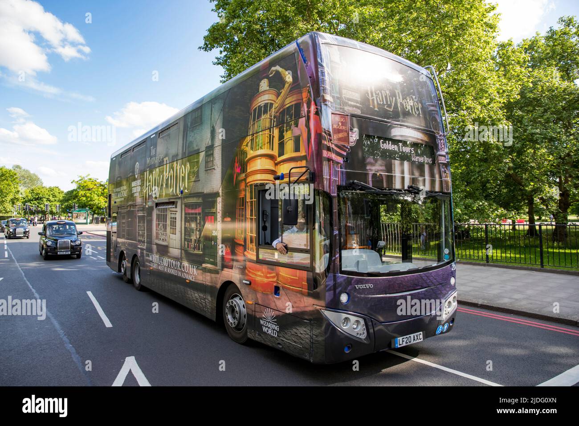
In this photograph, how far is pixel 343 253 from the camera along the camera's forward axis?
13.0 feet

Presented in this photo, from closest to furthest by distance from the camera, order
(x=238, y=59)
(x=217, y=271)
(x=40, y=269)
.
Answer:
(x=217, y=271), (x=40, y=269), (x=238, y=59)

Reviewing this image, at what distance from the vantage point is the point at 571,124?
18609mm

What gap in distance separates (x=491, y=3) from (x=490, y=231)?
11617 mm

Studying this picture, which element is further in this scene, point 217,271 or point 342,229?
point 217,271

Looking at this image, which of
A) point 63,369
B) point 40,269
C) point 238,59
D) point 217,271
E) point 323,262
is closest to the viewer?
point 323,262

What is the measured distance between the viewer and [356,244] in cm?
423

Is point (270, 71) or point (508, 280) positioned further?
point (508, 280)

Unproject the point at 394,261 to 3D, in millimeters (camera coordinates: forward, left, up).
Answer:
(4582, -1385, -635)

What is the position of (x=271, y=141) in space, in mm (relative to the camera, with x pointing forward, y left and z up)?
(4668, 248, 951)

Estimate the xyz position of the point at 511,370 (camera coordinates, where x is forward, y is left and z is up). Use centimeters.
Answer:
(452, -287, -204)

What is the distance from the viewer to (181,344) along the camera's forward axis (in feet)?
18.2

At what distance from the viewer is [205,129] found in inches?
262

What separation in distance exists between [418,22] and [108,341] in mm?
16755

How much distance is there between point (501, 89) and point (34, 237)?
1732 inches

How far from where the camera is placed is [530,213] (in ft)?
74.0

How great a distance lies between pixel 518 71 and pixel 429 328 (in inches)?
747

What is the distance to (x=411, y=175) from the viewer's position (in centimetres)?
465

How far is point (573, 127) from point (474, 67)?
8.40 meters

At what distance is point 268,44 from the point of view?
17.4 metres

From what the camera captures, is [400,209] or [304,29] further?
[304,29]

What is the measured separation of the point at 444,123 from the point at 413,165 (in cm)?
132

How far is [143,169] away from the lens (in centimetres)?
974
